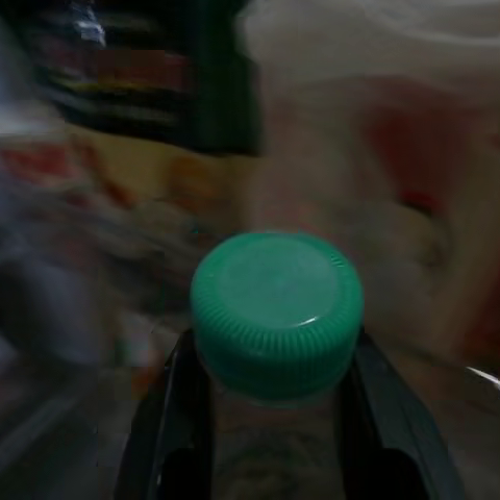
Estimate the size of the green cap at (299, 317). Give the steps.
True size ≈ 2.9 cm
Opposite edges: (193, 317), (361, 317)
Size in pixels = 361 − 193 = 168 px
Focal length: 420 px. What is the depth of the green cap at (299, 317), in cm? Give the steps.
Depth = focal length × true size / size in pixels = 420 × 2.9 / 168 = 7.2 cm
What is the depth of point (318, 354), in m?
0.067
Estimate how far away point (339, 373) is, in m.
0.073
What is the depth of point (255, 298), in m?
0.070
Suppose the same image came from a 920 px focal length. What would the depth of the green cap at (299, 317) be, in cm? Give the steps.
Depth = focal length × true size / size in pixels = 920 × 2.9 / 168 = 15.9 cm
